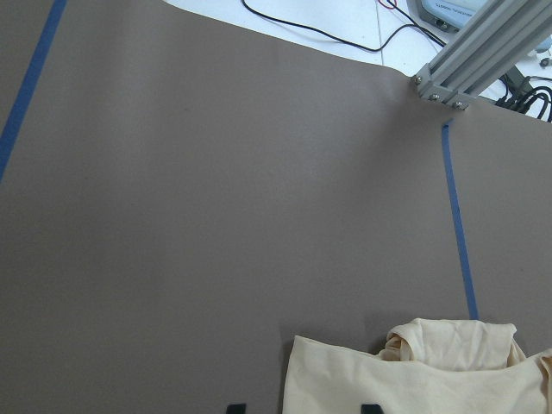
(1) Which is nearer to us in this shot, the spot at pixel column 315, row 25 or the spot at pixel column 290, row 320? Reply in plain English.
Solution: The spot at pixel column 290, row 320 is in front.
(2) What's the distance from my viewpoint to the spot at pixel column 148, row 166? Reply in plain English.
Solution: It's about 12.4 in away.
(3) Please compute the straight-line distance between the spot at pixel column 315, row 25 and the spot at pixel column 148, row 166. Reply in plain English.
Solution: approx 16.7 in
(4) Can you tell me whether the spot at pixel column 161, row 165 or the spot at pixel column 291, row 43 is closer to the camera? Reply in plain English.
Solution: The spot at pixel column 161, row 165 is closer.
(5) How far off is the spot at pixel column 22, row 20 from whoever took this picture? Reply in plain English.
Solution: That's 12.9 in.
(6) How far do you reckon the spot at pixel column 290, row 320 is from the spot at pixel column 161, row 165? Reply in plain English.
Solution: They're about 6.2 in apart.
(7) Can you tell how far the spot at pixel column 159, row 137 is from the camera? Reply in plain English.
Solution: About 12.9 in from the camera.
